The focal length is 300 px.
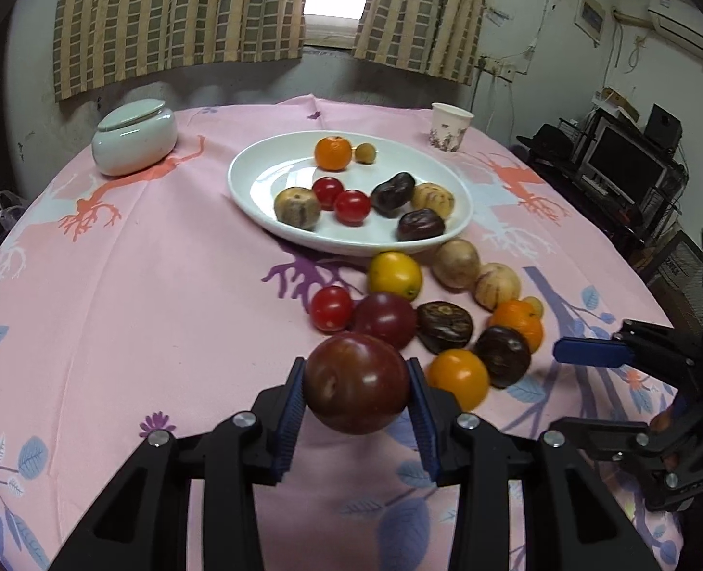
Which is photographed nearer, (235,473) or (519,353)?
(235,473)

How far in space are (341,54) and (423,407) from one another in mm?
1112

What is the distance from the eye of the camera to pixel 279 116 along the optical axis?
463 mm

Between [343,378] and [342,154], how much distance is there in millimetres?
295

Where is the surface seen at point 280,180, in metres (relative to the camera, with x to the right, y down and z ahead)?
(-0.078, -0.115, 0.305)

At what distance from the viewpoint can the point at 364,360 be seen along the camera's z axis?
9.7 cm

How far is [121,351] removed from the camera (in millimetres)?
149

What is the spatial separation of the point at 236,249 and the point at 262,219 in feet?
0.131

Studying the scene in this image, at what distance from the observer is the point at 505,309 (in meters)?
0.193

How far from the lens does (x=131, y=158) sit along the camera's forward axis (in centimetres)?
28.3

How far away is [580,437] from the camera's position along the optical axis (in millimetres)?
91

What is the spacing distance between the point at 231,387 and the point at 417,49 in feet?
3.374

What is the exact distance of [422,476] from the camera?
0.134m

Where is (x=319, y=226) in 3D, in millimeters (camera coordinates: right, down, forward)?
(-28, -52, 257)

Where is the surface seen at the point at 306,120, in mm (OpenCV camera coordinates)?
(-79, -288, 456)

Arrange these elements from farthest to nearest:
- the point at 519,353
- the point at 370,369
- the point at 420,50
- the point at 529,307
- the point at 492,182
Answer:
the point at 420,50, the point at 492,182, the point at 529,307, the point at 519,353, the point at 370,369

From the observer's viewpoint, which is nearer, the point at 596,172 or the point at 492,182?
the point at 492,182

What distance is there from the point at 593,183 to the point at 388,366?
1.390 meters

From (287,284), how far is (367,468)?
0.137 m

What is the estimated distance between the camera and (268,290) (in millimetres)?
208

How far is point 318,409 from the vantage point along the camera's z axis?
0.096 metres

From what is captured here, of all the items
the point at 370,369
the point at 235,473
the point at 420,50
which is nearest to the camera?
the point at 235,473

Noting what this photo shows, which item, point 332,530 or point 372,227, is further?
point 372,227
